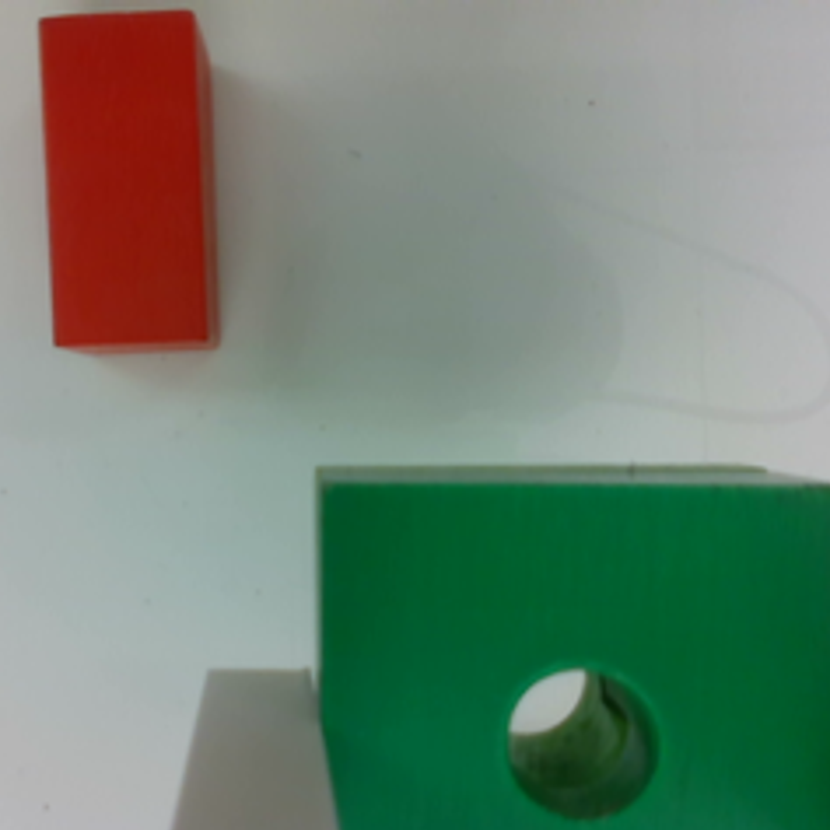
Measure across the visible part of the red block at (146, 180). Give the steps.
True span ≈ 2.9 cm
Edges: (50, 185), (211, 178)
Span in the image = √((211 - 50)² + (185 - 178)²) = 161 px
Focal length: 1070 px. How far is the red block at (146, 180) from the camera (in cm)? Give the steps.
Depth = focal length × true span / span in the image = 1070 × 2.9 / 161 = 19.3 cm
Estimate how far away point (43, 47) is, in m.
0.19
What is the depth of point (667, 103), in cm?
22.1
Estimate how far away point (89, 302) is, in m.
0.20
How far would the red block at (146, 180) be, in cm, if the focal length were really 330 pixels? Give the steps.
Depth = focal length × true span / span in the image = 330 × 2.9 / 161 = 5.9 cm
